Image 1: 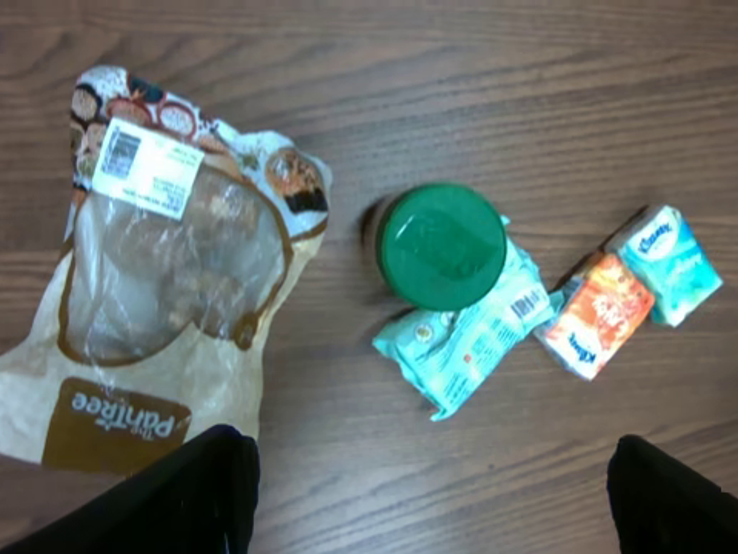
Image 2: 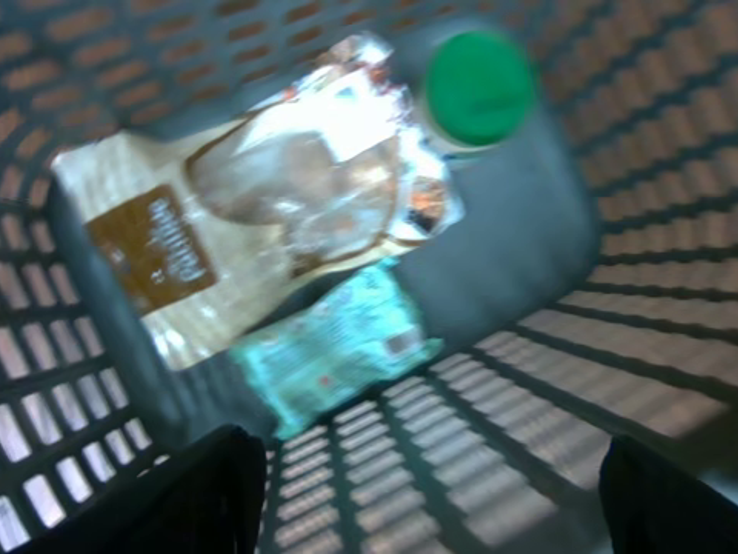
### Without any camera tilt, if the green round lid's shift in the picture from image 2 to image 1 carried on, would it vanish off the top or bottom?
Bottom.

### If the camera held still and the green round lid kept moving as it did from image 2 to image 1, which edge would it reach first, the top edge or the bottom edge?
The bottom edge.

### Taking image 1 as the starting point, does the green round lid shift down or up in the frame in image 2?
Up.

